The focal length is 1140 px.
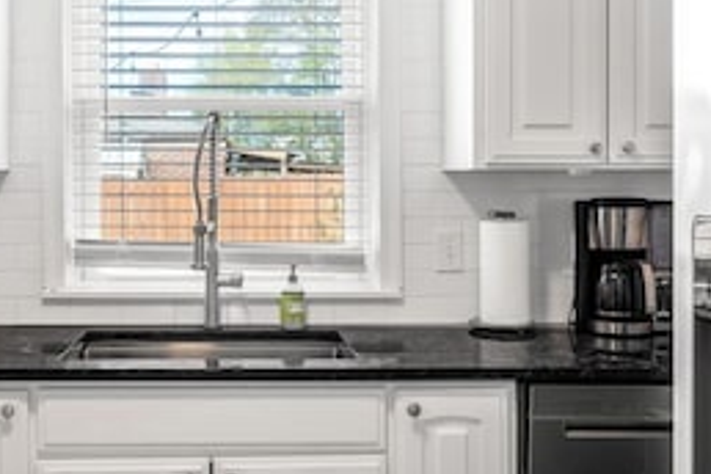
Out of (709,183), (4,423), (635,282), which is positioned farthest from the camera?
(635,282)

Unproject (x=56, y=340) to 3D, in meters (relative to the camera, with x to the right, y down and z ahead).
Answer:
(-0.81, 0.28, 3.01)

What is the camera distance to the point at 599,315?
10.2 ft

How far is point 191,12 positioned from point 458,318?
1.21 m

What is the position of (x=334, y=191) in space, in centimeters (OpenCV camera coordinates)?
(-7, -14, 346)

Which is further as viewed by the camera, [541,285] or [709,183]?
[541,285]

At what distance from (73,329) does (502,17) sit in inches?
58.1

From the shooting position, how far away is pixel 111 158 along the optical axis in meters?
3.37

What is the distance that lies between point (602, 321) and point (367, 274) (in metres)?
0.71

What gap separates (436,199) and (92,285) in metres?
1.05

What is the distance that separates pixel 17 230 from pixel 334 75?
3.45 feet

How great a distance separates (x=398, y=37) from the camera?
338 cm

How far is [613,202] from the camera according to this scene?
10.2 feet

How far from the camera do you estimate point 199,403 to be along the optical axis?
8.74 feet

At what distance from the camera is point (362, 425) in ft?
8.89

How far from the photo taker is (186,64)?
3.38 metres

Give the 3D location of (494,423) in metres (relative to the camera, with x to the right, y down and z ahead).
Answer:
(0.32, 0.43, 2.73)

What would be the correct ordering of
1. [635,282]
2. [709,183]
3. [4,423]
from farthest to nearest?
[635,282] → [4,423] → [709,183]

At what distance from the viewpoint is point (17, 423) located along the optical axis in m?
2.61

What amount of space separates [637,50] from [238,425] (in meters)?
1.43

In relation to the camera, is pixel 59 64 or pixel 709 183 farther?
pixel 59 64

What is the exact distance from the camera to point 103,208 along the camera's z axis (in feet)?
11.1

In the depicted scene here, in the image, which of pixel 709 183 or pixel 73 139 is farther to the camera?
pixel 73 139
